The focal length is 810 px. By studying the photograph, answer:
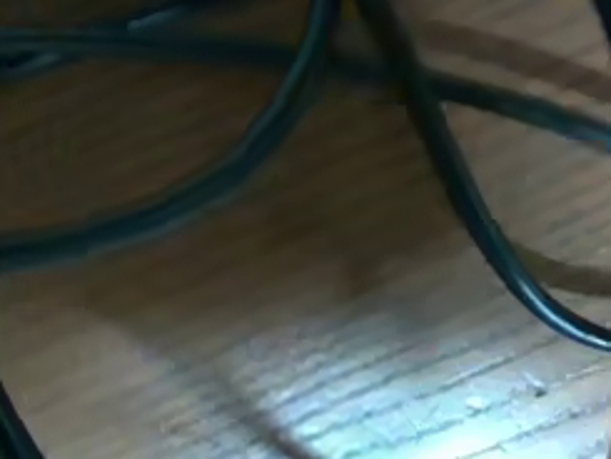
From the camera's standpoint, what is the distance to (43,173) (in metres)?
0.145

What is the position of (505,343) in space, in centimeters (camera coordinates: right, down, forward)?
(3.8, 2.1, 14.8)

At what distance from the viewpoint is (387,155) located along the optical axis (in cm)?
14.6

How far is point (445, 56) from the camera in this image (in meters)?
0.145

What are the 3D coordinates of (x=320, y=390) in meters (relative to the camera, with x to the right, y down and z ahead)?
(0.003, 0.030, 0.148)

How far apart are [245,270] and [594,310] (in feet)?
0.215

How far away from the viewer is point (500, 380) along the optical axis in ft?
0.486

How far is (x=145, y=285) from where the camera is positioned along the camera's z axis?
14.7 centimetres

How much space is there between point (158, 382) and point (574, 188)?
0.084m

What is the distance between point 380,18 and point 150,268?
0.192 ft

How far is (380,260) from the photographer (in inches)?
5.78

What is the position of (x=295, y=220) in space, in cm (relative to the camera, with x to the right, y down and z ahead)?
(-0.1, -0.1, 14.6)

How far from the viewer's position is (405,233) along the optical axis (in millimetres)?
147

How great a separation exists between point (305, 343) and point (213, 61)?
5.1cm

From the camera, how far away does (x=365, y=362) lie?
14.8 cm

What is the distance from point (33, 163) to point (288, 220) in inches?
1.71

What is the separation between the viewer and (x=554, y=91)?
5.71 inches
